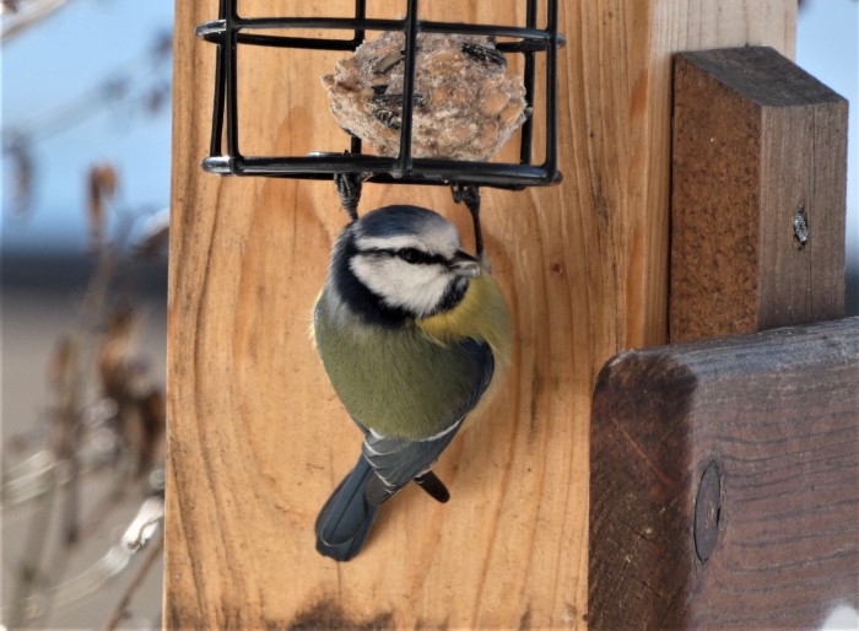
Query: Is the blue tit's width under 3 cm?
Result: no
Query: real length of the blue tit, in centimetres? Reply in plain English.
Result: The actual length of the blue tit is close to 10.8 cm.
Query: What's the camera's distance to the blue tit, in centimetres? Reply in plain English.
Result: The z-distance from the camera to the blue tit is 56.3 cm.
